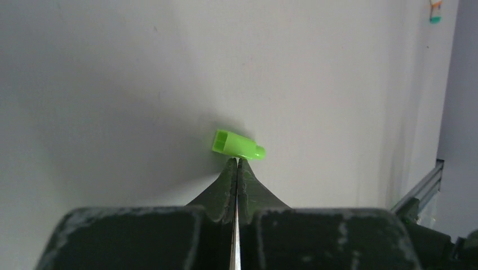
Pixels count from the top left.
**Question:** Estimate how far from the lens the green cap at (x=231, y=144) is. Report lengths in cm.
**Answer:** 13.8 centimeters

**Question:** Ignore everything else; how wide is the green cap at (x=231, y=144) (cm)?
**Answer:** 1.2 centimeters

